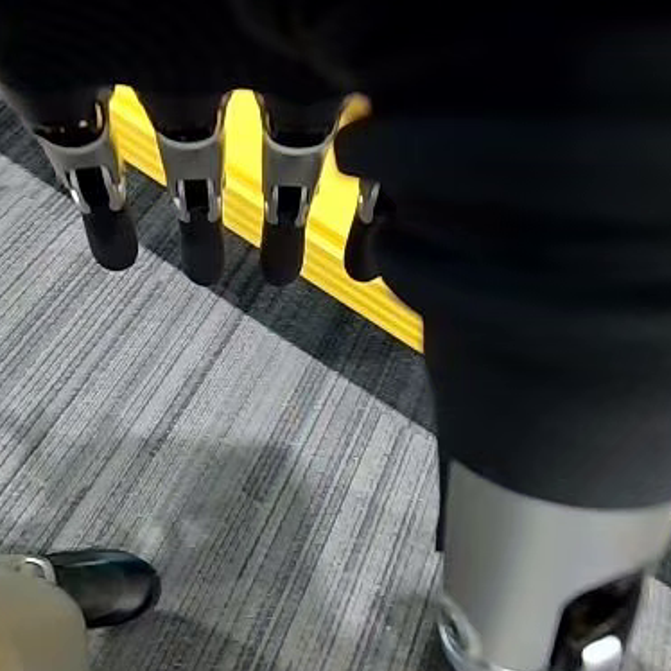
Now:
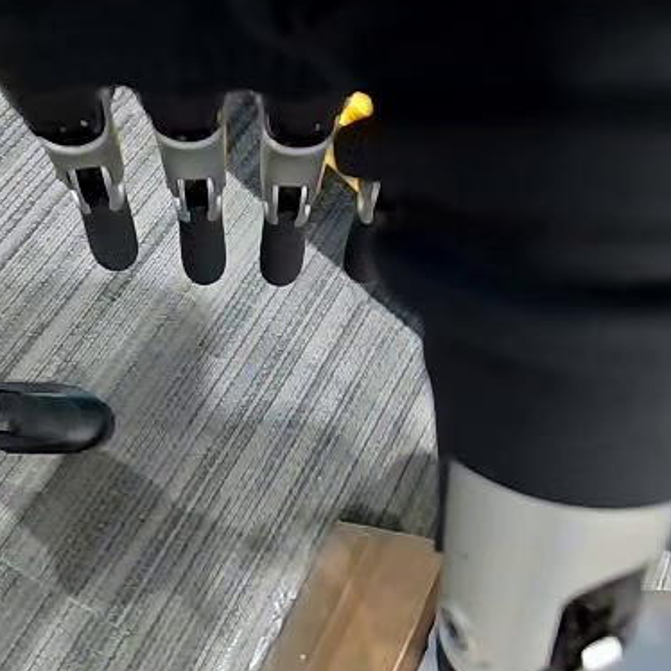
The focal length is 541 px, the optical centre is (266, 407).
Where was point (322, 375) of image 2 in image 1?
[373, 510]
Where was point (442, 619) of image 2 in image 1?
on the gripper
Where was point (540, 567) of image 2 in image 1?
on the gripper
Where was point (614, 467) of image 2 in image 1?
on the gripper
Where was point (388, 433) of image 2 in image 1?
hidden
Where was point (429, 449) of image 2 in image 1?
hidden
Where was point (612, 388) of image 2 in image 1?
on the gripper
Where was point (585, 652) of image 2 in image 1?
on the gripper
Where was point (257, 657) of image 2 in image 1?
out of view
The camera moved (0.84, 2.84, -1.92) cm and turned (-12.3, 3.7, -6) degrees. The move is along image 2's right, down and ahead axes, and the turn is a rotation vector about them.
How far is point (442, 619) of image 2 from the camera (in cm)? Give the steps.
In image 1: it moves with the camera, so can't triangulate
Estimated depth: about 10.2 cm
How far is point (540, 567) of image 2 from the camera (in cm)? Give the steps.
In image 1: it moves with the camera, so can't triangulate
Estimated depth: about 7.9 cm
